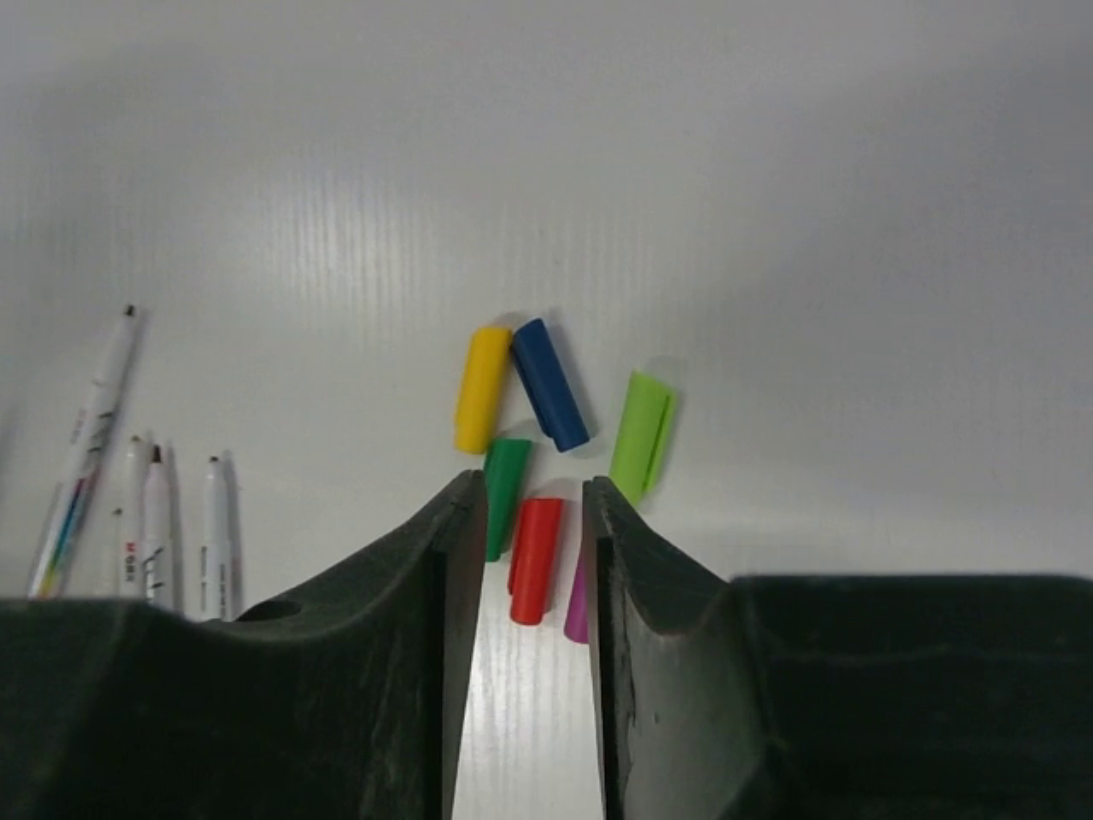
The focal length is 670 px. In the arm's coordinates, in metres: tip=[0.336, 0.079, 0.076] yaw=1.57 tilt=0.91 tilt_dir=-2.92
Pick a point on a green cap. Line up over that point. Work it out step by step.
Green cap: pixel (651, 400)
Spot straight below the gripper: (607, 458)
Offset right in the image ≈ 0.015 m
Offset up in the image ≈ 0.018 m
Image right, in the arm's axes = (cos(yaw), sin(yaw)) = (cos(1.57), sin(1.57)) = (0.001, 1.000)
Image up, in the arm's axes = (-sin(yaw), cos(yaw)) = (-1.000, 0.001)
Move = offset right × image right + offset up × image up = 0.015 × (0.001, 1.000) + 0.018 × (-1.000, 0.001) = (-0.018, 0.015) m
New position = tip + move = (0.336, 0.079) + (-0.018, 0.015) = (0.318, 0.094) m
Distance to move = √((-0.018)² + 0.015²) = 0.023 m
Lined up before the move (within 0.02 m)? 0.023 ≥ 0.02, so no
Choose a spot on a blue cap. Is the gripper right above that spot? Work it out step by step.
Blue cap: pixel (533, 351)
Spot straight below the gripper: (607, 458)
Offset right in the image ≈ -0.021 m
Offset up in the image ≈ 0.034 m
Image right, in the arm's axes = (cos(yaw), sin(yaw)) = (cos(1.57), sin(1.57)) = (0.001, 1.000)
Image up, in the arm's axes = (-sin(yaw), cos(yaw)) = (-1.000, 0.001)
Move = offset right × image right + offset up × image up = -0.021 × (0.001, 1.000) + 0.034 × (-1.000, 0.001) = (-0.034, -0.021) m
New position = tip + move = (0.336, 0.079) + (-0.034, -0.021) = (0.302, 0.058) m
Distance to move = √((-0.034)² + (-0.021)²) = 0.040 m
Lined up (within 0.02 m)? 0.040 ≥ 0.02, so no
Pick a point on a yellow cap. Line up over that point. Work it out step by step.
Yellow cap: pixel (487, 357)
Spot straight below the gripper: (607, 458)
Offset right in the image ≈ -0.037 m
Offset up in the image ≈ 0.032 m
Image right, in the arm's axes = (cos(yaw), sin(yaw)) = (cos(1.57), sin(1.57)) = (0.001, 1.000)
Image up, in the arm's axes = (-sin(yaw), cos(yaw)) = (-1.000, 0.001)
Move = offset right × image right + offset up × image up = -0.037 × (0.001, 1.000) + 0.032 × (-1.000, 0.001) = (-0.032, -0.037) m
New position = tip + move = (0.336, 0.079) + (-0.032, -0.037) = (0.304, 0.042) m
Distance to move = √((-0.032)² + (-0.037)²) = 0.049 m
Lined up before the move (within 0.02 m)? 0.049 ≥ 0.02, so no
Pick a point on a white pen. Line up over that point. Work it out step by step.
White pen: pixel (89, 439)
Spot straight below the gripper: (607, 458)
Offset right in the image ≈ -0.205 m
Offset up in the image ≈ 0.003 m
Image right, in the arm's axes = (cos(yaw), sin(yaw)) = (cos(1.57), sin(1.57)) = (0.001, 1.000)
Image up, in the arm's axes = (-sin(yaw), cos(yaw)) = (-1.000, 0.001)
Move = offset right × image right + offset up × image up = -0.205 × (0.001, 1.000) + 0.003 × (-1.000, 0.001) = (-0.003, -0.205) m
New position = tip + move = (0.336, 0.079) + (-0.003, -0.205) = (0.333, -0.126) m
Distance to move = √((-0.003)² + (-0.205)²) = 0.205 m
Lined up before the move (within 0.02 m)? 0.205 ≥ 0.02, so no
